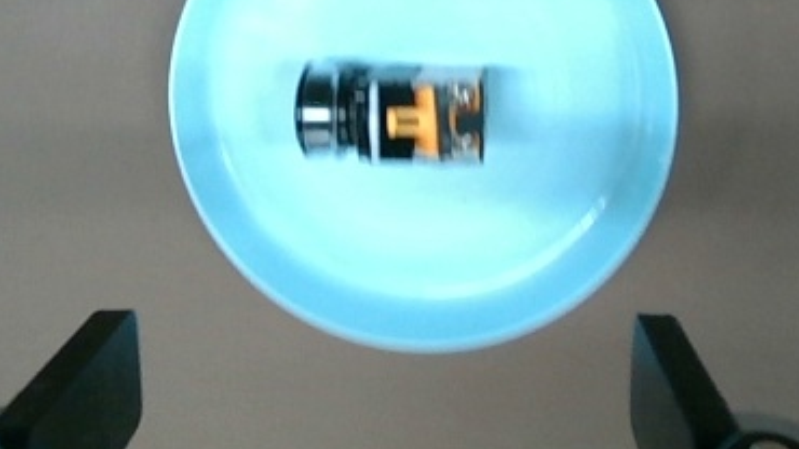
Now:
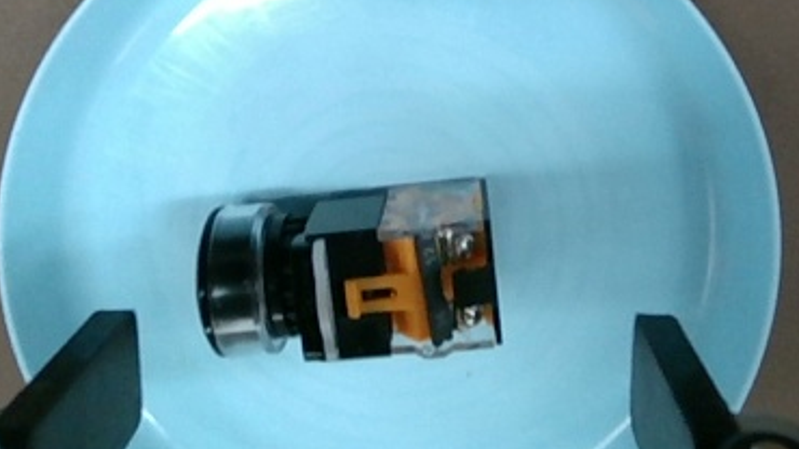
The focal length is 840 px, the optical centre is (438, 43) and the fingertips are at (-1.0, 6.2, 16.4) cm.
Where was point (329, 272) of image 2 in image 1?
[378, 104]
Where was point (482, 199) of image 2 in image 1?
[482, 73]
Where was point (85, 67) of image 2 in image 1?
out of view
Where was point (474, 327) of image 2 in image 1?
[466, 148]
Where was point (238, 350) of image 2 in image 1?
[317, 148]
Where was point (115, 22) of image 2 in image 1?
out of view
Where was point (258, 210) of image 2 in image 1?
[336, 64]
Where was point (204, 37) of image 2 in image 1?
out of view
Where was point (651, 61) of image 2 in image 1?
[609, 6]
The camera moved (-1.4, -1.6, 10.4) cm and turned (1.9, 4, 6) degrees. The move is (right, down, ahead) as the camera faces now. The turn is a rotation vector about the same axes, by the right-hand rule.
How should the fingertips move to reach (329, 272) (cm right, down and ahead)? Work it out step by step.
In image 1: (378, 104)
Lens distortion: small
Without the rotation = (378, 104) rotated by (-1.9, -4, -6) degrees = (327, 142)
Parallax in y = 142 - 272 = -130 px
Pixels from centre = 142 - 43 = 99 px
Depth = (focal length * move down - pixels from centre * move ahead) / parallax = (840 * (-1.6) - 99 * 10.4) / (-130) = (-1344 - 1029.6) / (-130) = -2373.6 / (-130) = 18.3 cm
Right of the camera = (x - centre x) * depth / focal length = (329 - 438) * 18.3 / 840 = -2.4 cm
Down from the camera = (y - centre y) * depth / focal length = (272 - 43) * 18.3 / 840 = 5.0 cm
From the fingertips = (right, down, depth) - fingertips = (-2.4, 5.0, 18.3) - (-1.0, 6.2, 16.4) = (-1.4, -1.2, 1.9) cm
Between the fingers? no
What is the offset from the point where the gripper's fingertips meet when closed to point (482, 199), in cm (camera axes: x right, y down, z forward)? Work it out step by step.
In image 1: (482, 73)
Lens distortion: small
Without the rotation = (482, 73) rotated by (-1.9, -4, -6) degrees = (428, 99)
Parallax in y = 99 - 199 = -100 px
Pixels from centre = 99 - 43 = 56 px
Depth = (focal length * move down - pixels from centre * move ahead) / parallax = (840 * (-1.6) - 56 * 10.4) / (-100) = (-1344 - 582.4) / (-100) = -1926.4 / (-100) = 19.3 cm
Right of the camera = (x - centre x) * depth / focal length = (482 - 438) * 19.3 / 840 = 1.0 cm
Down from the camera = (y - centre y) * depth / focal length = (199 - 43) * 19.3 / 840 = 3.6 cm
From the fingertips = (right, down, depth) - fingertips = (1.0, 3.6, 19.3) - (-1.0, 6.2, 16.4) = (2.0, -2.6, 2.9) cm
Between the fingers? no
